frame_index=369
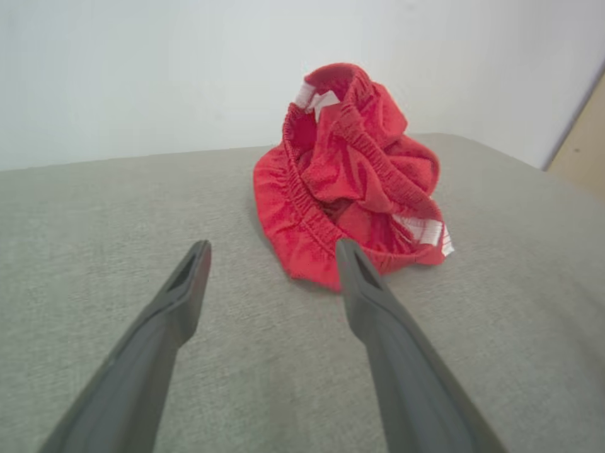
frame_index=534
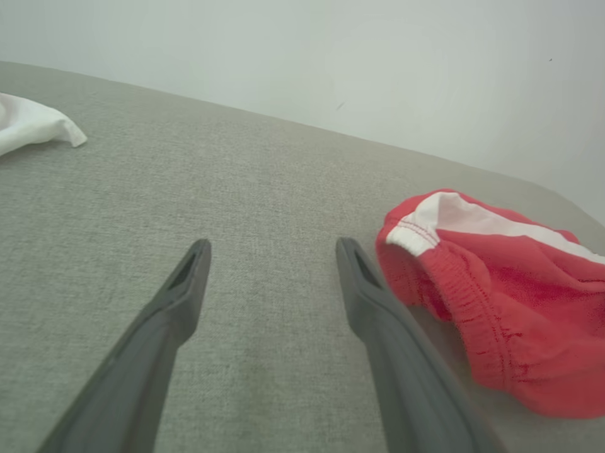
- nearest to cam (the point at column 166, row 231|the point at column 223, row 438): The point at column 223, row 438
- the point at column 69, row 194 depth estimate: 0.194 meters
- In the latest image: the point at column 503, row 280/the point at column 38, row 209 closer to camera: The point at column 38, row 209
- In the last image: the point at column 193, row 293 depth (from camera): 0.087 meters
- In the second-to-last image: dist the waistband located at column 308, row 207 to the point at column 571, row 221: 0.352 meters
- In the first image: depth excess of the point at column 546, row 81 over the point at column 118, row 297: 0.797 meters
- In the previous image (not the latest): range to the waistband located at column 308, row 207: 0.230 meters
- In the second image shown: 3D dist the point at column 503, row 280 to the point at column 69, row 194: 0.295 meters
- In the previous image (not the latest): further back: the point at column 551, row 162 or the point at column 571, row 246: The point at column 551, row 162
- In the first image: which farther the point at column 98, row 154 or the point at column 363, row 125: The point at column 98, row 154
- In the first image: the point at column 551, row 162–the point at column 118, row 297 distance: 1.521 meters
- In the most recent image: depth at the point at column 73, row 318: 0.140 meters
